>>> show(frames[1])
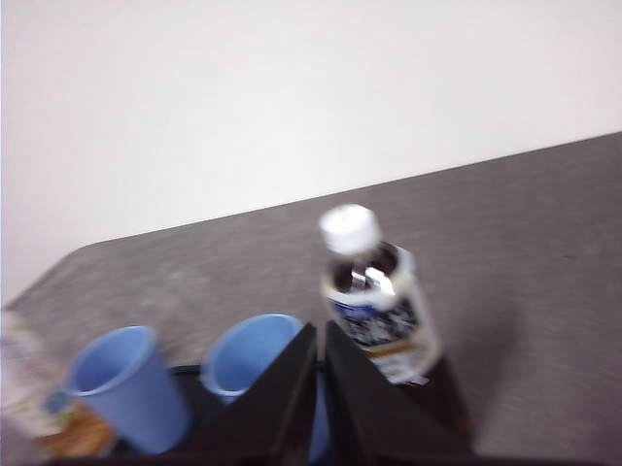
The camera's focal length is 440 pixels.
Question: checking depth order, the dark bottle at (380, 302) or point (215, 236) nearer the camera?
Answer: The dark bottle at (380, 302)

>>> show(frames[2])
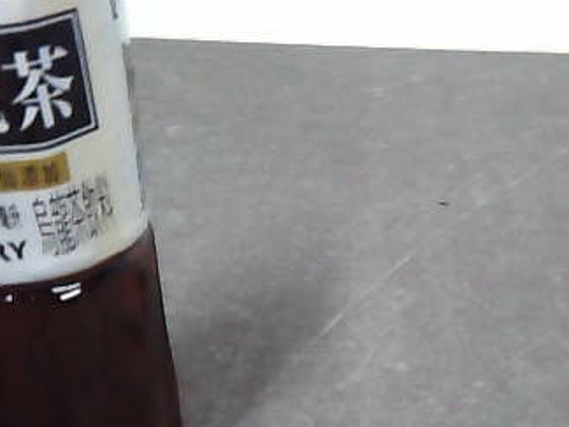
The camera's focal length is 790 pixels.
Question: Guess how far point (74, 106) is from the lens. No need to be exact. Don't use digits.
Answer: One hundred eighty-one millimetres

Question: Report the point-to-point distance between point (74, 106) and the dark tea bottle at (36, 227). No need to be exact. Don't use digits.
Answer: Twenty-nine millimetres

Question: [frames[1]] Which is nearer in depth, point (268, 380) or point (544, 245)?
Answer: Point (268, 380)

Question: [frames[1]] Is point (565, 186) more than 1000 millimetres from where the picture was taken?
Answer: No

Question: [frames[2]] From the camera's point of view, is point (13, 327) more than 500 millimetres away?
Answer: No

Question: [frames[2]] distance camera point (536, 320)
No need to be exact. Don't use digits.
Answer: Three hundred forty-nine millimetres

